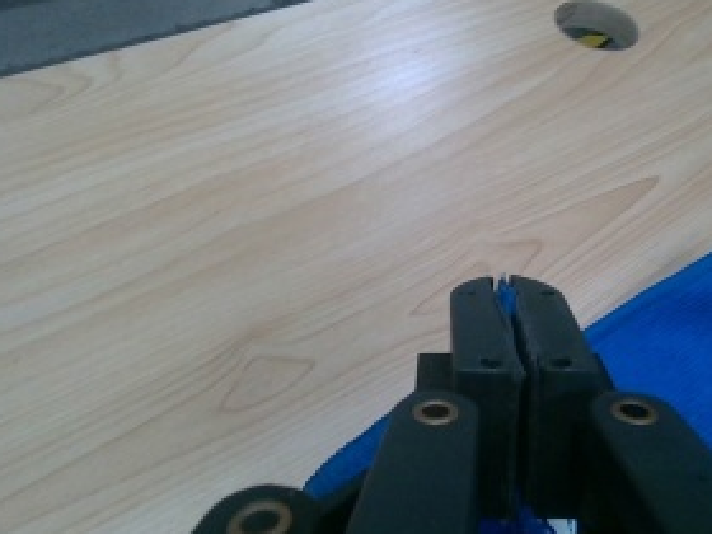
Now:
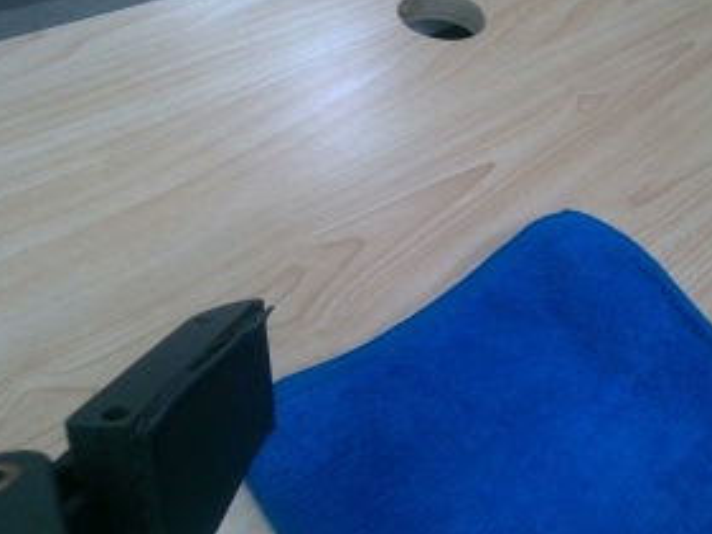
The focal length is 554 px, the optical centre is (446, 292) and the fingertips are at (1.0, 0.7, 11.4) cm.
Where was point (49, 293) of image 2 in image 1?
[265, 268]
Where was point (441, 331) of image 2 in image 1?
[632, 332]
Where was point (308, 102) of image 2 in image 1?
[480, 104]
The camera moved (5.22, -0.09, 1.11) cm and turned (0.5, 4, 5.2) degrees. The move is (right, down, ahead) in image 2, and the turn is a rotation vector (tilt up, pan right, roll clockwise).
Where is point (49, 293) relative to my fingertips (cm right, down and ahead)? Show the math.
Match in image 1: (265, 268)
Lens distortion: small
Corrected for the turn = (265, 268) rotated by (-0.5, -4, -5.2) degrees = (220, 291)
Parallax in x = 220 - 49 = 171 px
Pixels from centre = 220 - 446 = -226 px
Depth = (focal length · move right - pixels from centre · move ahead) / parallax = (554 · 5.22 - (-226) · 1.11) / 171 = (2891.88 - (-250.86)) / 171 = 3142.74 / 171 = 18.4 cm
Right of the camera = (x - centre x) · depth / focal length = (49 - 446) · 18.4 / 554 = -13.2 cm
Down from the camera = (y - centre y) · depth / focal length = (293 - 292) · 18.4 / 554 = 0.0 cm
Offset = (right, down, depth) - fingertips = (-13.2, 0.0, 18.4) - (1.0, 0.7, 11.4) = (-14.2, -0.7, 7.0) cm
Is that point where the fingertips would close? no
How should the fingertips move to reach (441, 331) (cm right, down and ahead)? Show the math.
Match in image 1: (632, 332)
Lens distortion: small
Corrected for the turn = (632, 332) rotated by (-0.5, -4, -5.2) degrees = (593, 321)
Parallax in x = 593 - 441 = 152 px
Pixels from centre = 593 - 446 = 147 px
Depth = (focal length · move right - pixels from centre · move ahead) / parallax = (554 · 5.22 - 147 · 1.11) / 152 = (2891.88 - 163.17) / 152 = 2728.71 / 152 = 18.0 cm
Right of the camera = (x - centre x) · depth / focal length = (441 - 446) · 18.0 / 554 = -0.2 cm
Down from the camera = (y - centre y) · depth / focal length = (331 - 292) · 18.0 / 554 = 1.3 cm
Offset = (right, down, depth) - fingertips = (-0.2, 1.3, 18.0) - (1.0, 0.7, 11.4) = (-1.2, 0.6, 6.6) cm
Is that point where the fingertips would close? no
